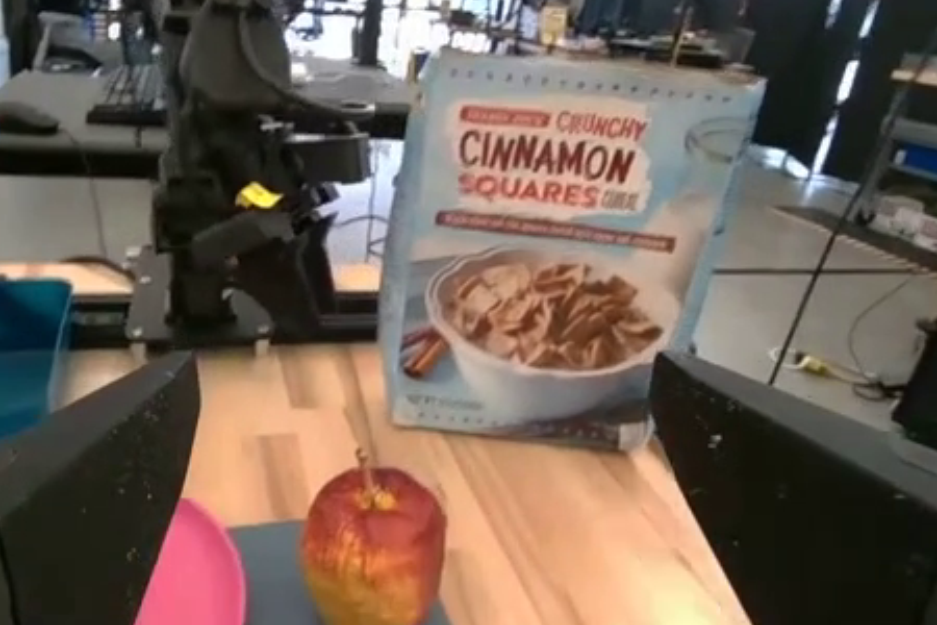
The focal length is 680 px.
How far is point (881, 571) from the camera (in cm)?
6.6
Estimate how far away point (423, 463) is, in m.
0.487
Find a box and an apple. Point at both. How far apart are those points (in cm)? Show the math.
Box: at (567, 257), depth ≈ 45.9 cm
Apple: at (373, 546), depth ≈ 31.1 cm
Offset in the image plane ≈ 18.9 cm
Depth offset = 45.9 - 31.1 = 14.8 cm
Distance = √(offset in the image plane² + depth offset²) = √(18.9² + 14.8²) = 24.0 cm
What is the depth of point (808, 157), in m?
4.670
